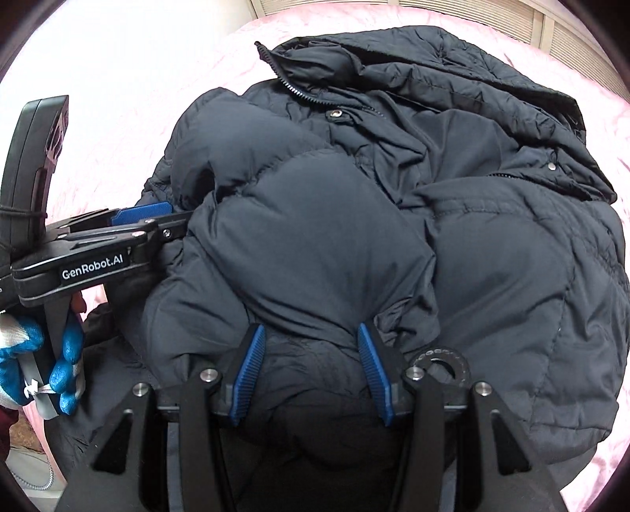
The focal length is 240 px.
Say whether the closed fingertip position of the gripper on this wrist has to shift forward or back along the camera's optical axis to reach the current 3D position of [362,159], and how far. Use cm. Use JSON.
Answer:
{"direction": "forward", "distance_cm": 4.1}

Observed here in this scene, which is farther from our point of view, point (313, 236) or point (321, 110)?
point (321, 110)

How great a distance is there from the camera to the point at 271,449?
8.7cm

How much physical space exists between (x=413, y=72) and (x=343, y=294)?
0.244m

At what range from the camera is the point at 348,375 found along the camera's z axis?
0.104 m

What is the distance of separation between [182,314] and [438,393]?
123 mm

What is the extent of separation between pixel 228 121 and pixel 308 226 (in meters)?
0.091

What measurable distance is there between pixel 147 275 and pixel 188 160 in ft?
0.266

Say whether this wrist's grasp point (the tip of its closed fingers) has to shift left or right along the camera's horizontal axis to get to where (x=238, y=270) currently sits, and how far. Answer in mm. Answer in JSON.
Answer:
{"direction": "left", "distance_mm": 36}

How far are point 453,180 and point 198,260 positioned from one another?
17.1 centimetres

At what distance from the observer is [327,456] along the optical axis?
0.257ft

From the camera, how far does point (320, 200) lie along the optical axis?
11.5 cm

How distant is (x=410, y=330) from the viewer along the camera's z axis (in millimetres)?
112

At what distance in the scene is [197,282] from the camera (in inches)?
4.72

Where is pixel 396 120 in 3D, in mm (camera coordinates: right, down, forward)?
(77, -131, 183)

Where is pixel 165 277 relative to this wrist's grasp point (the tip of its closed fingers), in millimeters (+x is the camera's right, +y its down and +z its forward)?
(-93, -28, 3)

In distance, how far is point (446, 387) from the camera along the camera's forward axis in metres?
0.068

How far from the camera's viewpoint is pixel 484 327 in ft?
0.333

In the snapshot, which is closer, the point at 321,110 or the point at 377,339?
the point at 377,339

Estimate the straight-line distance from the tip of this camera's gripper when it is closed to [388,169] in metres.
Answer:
0.122

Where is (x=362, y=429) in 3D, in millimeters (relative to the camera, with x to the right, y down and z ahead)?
(22, 71, 85)

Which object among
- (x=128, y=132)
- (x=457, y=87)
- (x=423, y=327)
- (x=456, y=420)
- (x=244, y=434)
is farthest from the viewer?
(x=128, y=132)

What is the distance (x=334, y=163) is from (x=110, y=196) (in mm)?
377

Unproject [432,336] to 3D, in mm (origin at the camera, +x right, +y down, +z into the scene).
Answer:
(61, 37, 109)

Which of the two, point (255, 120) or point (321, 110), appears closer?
point (255, 120)

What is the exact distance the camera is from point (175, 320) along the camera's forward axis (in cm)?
11.4

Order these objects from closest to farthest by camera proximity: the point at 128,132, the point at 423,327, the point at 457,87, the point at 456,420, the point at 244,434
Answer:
the point at 456,420 < the point at 244,434 < the point at 423,327 < the point at 457,87 < the point at 128,132
